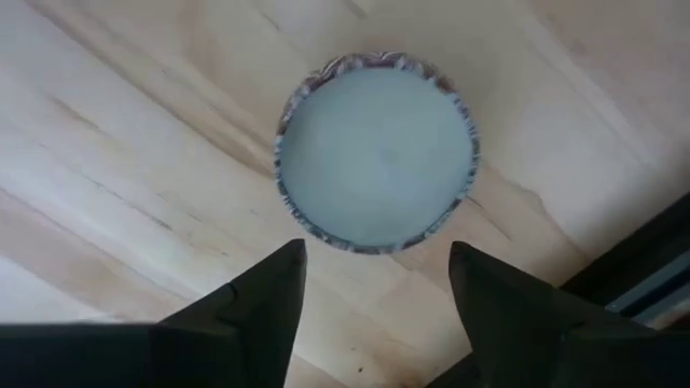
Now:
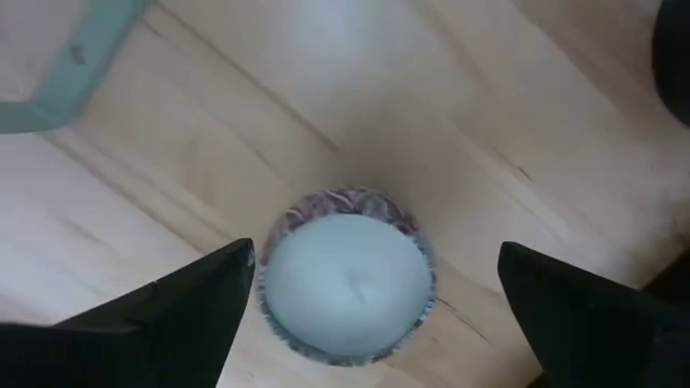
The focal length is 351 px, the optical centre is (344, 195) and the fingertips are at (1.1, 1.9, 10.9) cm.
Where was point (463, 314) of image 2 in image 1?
[489, 212]
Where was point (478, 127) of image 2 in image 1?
out of view
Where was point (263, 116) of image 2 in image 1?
out of view
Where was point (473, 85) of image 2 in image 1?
out of view
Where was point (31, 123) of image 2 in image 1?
out of view
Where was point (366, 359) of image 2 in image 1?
[395, 247]
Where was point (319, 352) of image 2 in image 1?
[342, 241]
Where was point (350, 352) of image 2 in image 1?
[377, 242]
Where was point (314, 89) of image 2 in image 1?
out of view
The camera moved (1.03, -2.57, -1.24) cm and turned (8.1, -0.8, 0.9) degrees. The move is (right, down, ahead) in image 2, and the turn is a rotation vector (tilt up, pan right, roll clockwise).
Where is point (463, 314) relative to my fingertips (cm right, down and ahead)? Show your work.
In image 1: (489, 212)
Lens distortion: small
With the camera's turn undone = (489, 212) rotated by (-8.1, 0.8, -0.9) degrees = (498, 260)
Shift in y = 260 − 314 = -54 px
Pixels from centre = 260 − 195 = 65 px
Depth = (focal length × move down − pixels from centre × move ahead) ÷ shift = (351 × (-2.57) − 65 × (-1.24)) ÷ (-54) = (-902.07 − (-80.6)) ÷ (-54) = -821.47 ÷ (-54) = 15.2 cm
Right of the camera = (x − centre x) × depth ÷ focal length = (463 − 344) × 15.2 ÷ 351 = 5.2 cm
Down from the camera = (y − centre y) × depth ÷ focal length = (314 − 195) × 15.2 ÷ 351 = 5.2 cm
From the fingertips = (right, down, depth) − fingertips = (5.2, 5.2, 15.2) − (1.1, 1.9, 10.9) = (4.1, 3.3, 4.3) cm
Between the fingers? no
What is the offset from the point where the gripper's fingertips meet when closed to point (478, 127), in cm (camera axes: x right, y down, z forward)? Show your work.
In image 1: out of view, so can't triangulate
Depth by eye ≈ 13.5 cm
Right of the camera = (x − centre x) × depth ÷ focal length = (478 − 344) × 13.5 ÷ 351 = 5.2 cm
Down from the camera = (y − centre y) × depth ÷ focal length = (127 − 195) × 13.5 ÷ 351 = -2.6 cm
From the fingertips = (right, down, depth) − fingertips = (5.2, -2.6, 13.5) − (1.1, 1.9, 10.9) = (4.1, -4.5, 2.6) cm
Between the fingers? no
